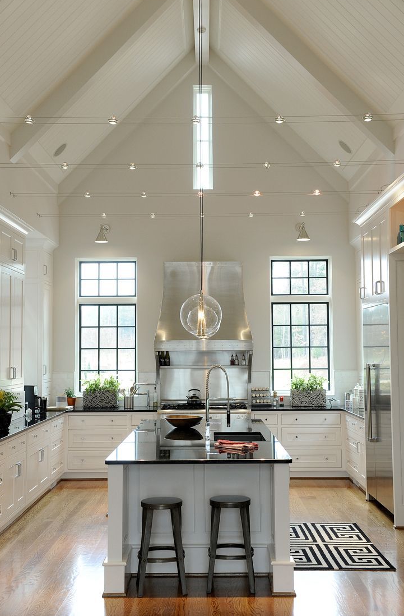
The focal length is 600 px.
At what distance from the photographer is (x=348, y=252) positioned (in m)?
8.79

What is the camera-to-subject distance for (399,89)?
5.71 meters

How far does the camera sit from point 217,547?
4.32m

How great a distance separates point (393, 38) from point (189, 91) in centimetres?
404

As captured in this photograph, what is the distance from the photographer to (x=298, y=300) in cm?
891

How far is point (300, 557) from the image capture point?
4.97m

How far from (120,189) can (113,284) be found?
1391mm

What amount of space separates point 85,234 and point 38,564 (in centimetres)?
509

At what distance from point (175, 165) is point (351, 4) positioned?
3.92 meters

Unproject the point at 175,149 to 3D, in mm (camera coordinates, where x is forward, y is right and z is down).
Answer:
(8830, -393, -2316)

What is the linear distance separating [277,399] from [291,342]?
962 millimetres

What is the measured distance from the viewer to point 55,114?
653cm

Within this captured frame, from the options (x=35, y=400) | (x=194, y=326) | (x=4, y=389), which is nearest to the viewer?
(x=194, y=326)

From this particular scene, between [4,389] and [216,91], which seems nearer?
[4,389]

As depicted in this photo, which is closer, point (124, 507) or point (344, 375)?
point (124, 507)

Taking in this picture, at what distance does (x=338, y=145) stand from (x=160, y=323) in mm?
3293

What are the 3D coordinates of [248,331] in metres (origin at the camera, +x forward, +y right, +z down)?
(8.06, 0.62, 0.31)

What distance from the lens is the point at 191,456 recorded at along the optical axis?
13.6 feet

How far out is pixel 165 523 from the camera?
458 cm

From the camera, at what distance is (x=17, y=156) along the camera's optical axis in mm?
6559

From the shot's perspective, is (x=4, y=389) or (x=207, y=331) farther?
(x=4, y=389)

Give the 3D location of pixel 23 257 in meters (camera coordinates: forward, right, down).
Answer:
(7.16, -2.12, -0.60)

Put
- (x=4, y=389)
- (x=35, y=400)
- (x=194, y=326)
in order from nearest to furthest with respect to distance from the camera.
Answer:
(x=194, y=326) < (x=4, y=389) < (x=35, y=400)
